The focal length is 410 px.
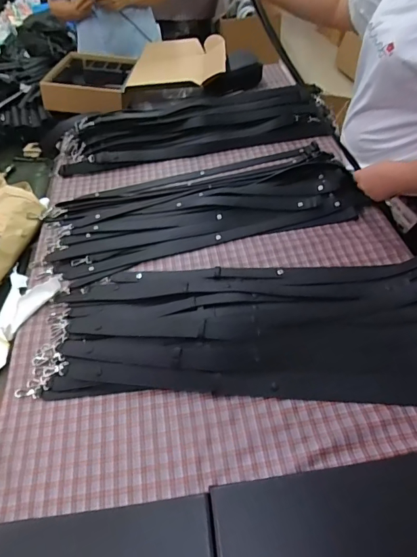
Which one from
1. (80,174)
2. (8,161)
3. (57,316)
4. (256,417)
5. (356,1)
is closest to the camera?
(256,417)

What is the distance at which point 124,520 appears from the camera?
0.56 metres

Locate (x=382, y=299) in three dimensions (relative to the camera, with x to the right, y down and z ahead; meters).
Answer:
(0.304, 0.036, 0.722)

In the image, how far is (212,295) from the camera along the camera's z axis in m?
0.77

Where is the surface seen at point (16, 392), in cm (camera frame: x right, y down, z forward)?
(-32.4, 19.2, 69.8)

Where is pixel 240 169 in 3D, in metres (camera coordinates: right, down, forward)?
(0.084, -0.285, 1.079)

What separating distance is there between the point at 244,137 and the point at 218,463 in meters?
0.88

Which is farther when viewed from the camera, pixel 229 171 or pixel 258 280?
pixel 229 171

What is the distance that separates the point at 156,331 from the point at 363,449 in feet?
1.20

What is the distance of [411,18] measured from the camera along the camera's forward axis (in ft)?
2.35

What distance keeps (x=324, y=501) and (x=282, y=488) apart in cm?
5.4

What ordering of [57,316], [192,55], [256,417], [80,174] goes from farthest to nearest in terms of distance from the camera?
[192,55] > [80,174] > [57,316] > [256,417]

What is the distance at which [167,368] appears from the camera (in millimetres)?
679

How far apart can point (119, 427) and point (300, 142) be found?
87.5 centimetres

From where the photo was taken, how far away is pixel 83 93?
1.26 m

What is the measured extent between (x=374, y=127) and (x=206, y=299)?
48.8 centimetres

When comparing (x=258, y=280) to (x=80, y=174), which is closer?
(x=258, y=280)

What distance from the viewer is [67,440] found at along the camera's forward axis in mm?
639

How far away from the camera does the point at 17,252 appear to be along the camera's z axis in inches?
37.46

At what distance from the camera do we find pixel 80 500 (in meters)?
0.58

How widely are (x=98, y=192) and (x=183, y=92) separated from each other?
0.62m

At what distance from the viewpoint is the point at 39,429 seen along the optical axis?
2.151ft

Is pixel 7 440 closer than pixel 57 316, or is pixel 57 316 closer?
pixel 7 440
